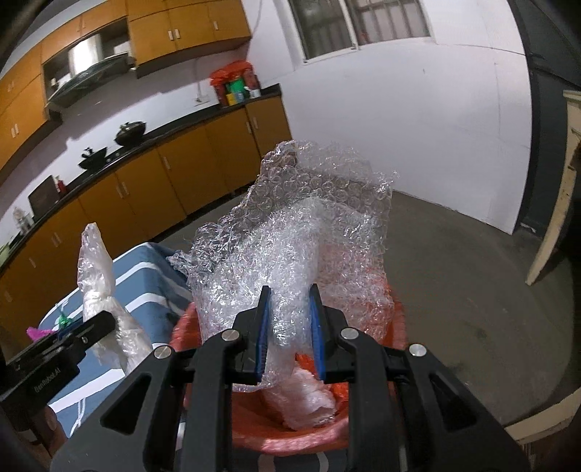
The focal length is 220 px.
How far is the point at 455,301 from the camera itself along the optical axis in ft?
2.133

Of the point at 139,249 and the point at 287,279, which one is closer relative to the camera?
the point at 287,279

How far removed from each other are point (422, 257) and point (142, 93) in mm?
2580

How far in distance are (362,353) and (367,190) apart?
0.117 meters

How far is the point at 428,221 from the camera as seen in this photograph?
105.5cm

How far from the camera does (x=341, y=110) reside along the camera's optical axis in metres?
1.375

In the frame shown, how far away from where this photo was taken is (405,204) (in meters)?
1.238

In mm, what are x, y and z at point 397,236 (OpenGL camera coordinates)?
(541, -1, -1035)

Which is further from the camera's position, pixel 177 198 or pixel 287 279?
pixel 177 198

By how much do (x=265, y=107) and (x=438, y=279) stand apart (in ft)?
6.021

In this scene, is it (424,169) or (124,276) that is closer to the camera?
(124,276)

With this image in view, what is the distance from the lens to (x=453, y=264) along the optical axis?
0.785 m

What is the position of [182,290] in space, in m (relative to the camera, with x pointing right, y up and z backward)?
(-0.269, -0.136, -0.501)

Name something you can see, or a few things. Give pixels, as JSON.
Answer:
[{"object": "red plastic bag", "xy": [341, 391]}]

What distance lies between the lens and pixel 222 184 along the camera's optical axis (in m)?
1.813

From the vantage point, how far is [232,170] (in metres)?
1.816

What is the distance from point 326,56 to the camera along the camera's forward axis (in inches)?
46.31

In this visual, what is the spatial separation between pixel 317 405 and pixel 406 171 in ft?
4.473
